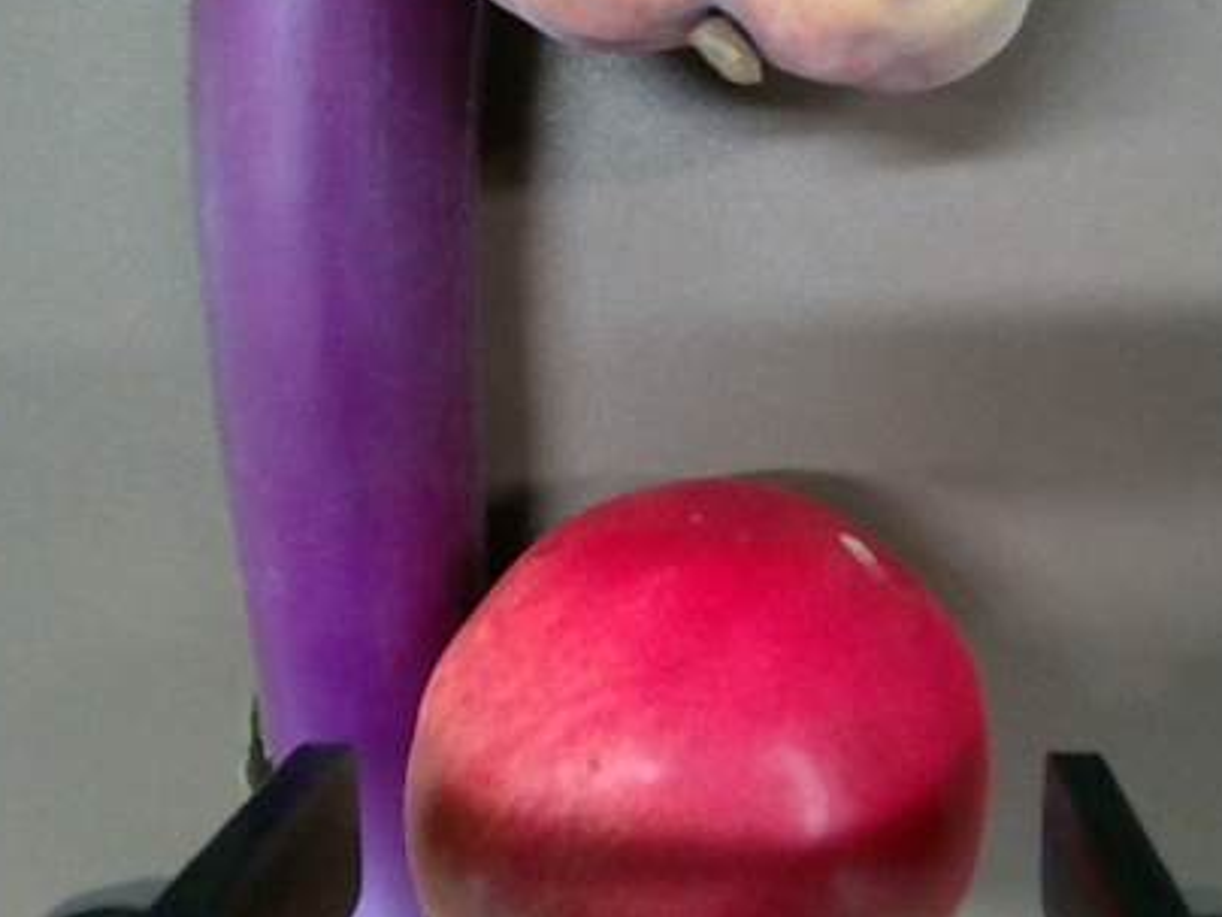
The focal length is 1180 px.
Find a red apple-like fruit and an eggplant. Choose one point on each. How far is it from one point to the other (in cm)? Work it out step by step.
Red apple-like fruit: at (697, 803), depth ≈ 13.6 cm
Eggplant: at (334, 13), depth ≈ 15.2 cm
Gap across the image ≈ 10.8 cm
Depth gap = 15.2 − 13.6 = 1.6 cm
Straight-line distance = √(gap across the image² + depth gap²) = √(10.8² + 1.6²) = 10.9 cm
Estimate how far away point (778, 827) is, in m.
0.137
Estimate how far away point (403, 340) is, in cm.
16.8
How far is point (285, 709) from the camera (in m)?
0.182
